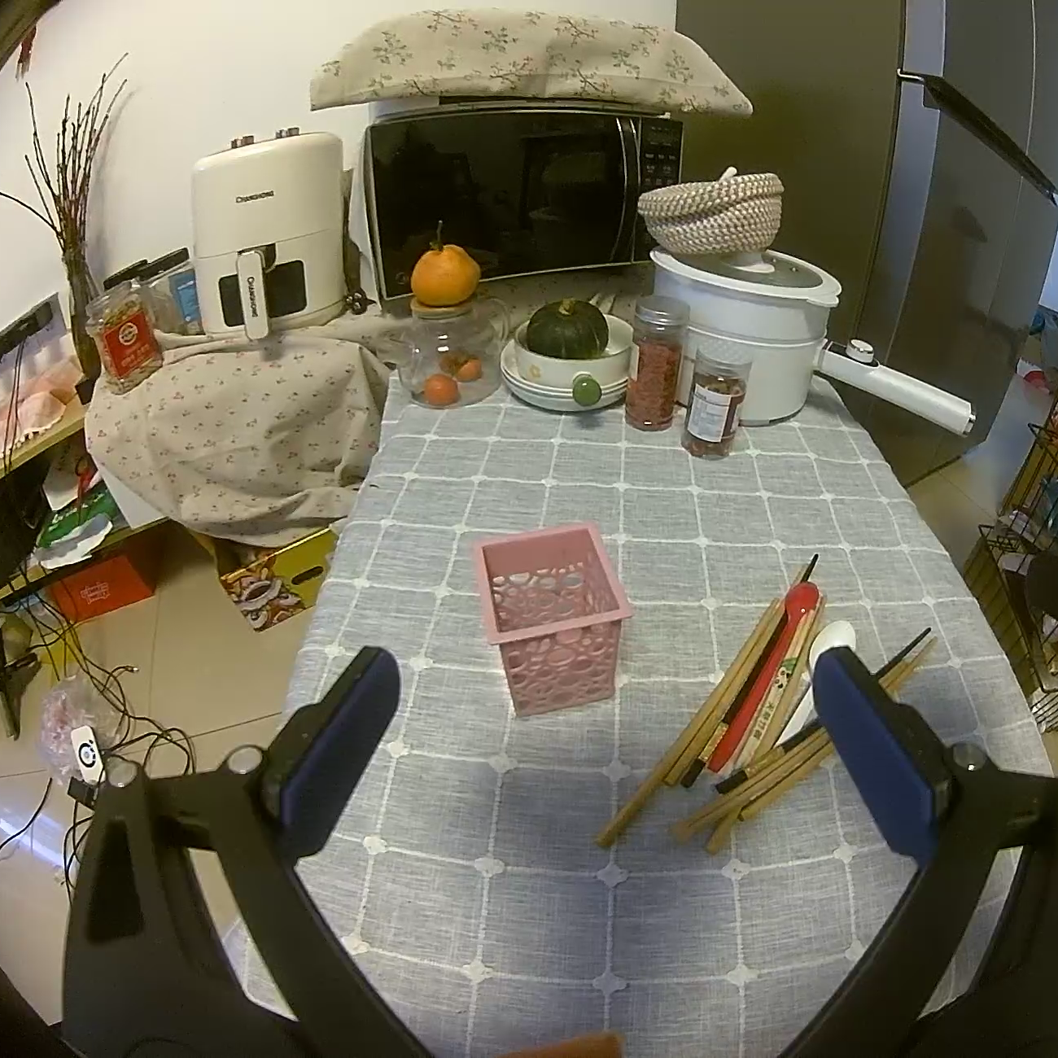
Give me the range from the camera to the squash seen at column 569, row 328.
55.0cm
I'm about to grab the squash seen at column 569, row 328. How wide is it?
9.6cm
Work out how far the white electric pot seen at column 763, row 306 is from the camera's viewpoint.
46.9cm
